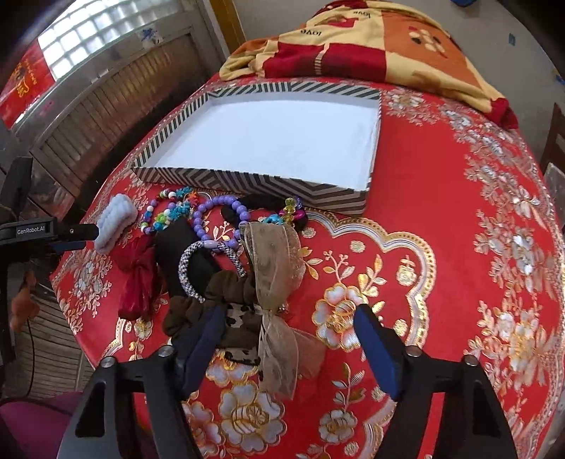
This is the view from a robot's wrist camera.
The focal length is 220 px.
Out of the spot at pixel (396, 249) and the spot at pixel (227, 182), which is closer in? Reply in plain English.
Of the spot at pixel (396, 249) and the spot at pixel (227, 182), the lower depth value goes to the spot at pixel (396, 249).
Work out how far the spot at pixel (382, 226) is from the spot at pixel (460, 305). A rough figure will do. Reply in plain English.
The Euclidean distance from the spot at pixel (382, 226) to the spot at pixel (460, 305) measures 0.10 metres.
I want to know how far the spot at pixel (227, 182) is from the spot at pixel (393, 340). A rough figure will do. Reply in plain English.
The distance from the spot at pixel (227, 182) to the spot at pixel (393, 340) is 0.20 metres.
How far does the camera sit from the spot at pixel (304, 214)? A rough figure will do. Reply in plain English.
The camera sees the spot at pixel (304, 214) at a depth of 0.19 metres.
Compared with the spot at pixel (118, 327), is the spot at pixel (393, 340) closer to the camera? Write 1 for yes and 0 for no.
1
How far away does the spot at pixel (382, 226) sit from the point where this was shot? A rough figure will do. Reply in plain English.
Seen from the camera, the spot at pixel (382, 226) lies at a depth of 0.18 metres.
